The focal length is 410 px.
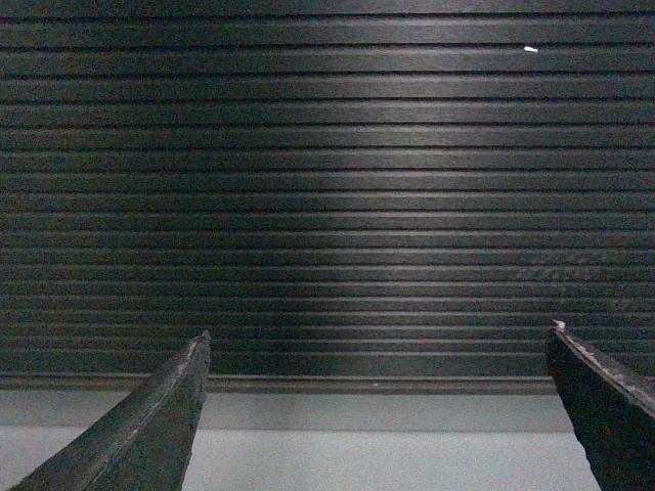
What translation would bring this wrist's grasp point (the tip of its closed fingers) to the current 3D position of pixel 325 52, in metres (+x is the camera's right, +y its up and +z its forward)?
(-0.020, 0.204, 0.267)

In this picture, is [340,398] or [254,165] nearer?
[254,165]

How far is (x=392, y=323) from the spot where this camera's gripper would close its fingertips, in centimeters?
41.2

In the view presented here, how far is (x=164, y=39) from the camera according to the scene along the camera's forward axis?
364mm

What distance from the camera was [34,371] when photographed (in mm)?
547

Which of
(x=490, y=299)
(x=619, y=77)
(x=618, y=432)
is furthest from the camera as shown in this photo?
(x=490, y=299)

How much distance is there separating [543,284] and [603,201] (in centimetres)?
11.1

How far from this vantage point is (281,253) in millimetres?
455

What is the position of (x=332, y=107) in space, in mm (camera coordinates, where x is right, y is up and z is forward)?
(-5, 138, 386)

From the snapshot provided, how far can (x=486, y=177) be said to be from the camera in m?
0.416

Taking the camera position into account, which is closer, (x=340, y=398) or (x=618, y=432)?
(x=618, y=432)

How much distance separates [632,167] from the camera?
40.9cm

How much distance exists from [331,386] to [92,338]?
314 millimetres

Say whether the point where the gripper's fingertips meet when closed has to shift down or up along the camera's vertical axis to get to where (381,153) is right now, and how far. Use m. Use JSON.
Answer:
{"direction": "up", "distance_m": 0.121}

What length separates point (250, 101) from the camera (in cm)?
38.5

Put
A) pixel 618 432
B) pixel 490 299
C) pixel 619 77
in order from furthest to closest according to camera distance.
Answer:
pixel 490 299, pixel 619 77, pixel 618 432

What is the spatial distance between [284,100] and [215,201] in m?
0.124

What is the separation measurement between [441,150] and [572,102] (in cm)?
12.7

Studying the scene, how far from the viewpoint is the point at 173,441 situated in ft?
0.266

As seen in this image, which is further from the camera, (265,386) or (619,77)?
(265,386)

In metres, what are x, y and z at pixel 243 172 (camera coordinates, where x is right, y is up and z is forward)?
(-0.095, 0.082, 0.413)

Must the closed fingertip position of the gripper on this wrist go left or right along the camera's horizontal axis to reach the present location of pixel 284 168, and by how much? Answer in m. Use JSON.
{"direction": "left", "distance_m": 0.063}

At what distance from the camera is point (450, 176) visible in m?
0.416

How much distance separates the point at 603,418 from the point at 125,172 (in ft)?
1.451

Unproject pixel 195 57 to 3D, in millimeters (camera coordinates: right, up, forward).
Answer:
(-128, 178, 369)

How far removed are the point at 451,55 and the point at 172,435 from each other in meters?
0.382

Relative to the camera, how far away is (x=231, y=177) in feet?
1.359
